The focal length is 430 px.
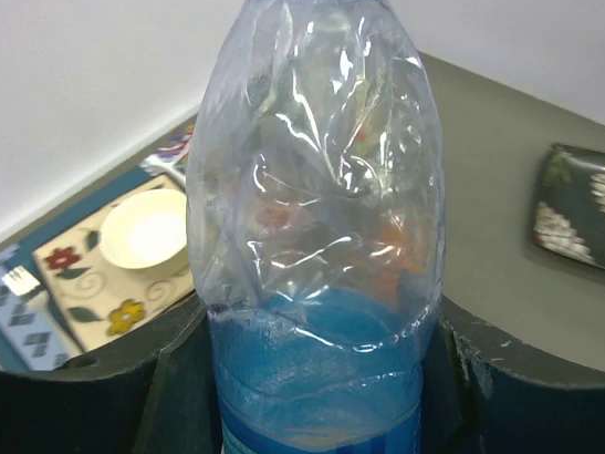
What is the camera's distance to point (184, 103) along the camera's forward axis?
0.78m

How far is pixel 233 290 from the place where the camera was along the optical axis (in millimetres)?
91

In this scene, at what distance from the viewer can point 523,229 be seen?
543mm

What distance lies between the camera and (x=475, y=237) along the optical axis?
545 mm

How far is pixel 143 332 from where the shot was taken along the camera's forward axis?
3.60 inches

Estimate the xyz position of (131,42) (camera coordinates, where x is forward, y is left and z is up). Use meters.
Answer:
(0.655, 0.259, 0.278)

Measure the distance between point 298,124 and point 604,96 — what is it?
0.75m

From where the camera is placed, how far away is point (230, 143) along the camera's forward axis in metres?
0.09

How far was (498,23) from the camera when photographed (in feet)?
2.29

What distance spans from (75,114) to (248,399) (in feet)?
2.25

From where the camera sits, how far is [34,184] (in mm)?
662

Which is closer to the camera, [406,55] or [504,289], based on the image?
[406,55]

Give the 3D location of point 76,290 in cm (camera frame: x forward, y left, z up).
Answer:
(54.7, 28.2, -8.0)

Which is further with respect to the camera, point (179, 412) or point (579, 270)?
point (579, 270)

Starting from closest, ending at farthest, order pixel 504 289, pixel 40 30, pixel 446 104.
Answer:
1. pixel 504 289
2. pixel 40 30
3. pixel 446 104

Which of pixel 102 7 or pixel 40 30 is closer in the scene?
pixel 40 30

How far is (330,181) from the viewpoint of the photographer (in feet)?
0.27

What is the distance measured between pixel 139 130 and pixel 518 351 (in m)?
0.76

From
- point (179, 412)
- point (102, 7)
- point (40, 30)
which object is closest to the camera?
point (179, 412)

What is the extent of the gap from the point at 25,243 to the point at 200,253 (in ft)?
2.09

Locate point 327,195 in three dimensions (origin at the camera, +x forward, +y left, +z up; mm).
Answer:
(83, -5, 6)

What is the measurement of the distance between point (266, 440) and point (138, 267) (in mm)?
431

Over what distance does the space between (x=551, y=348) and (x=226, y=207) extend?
0.48m
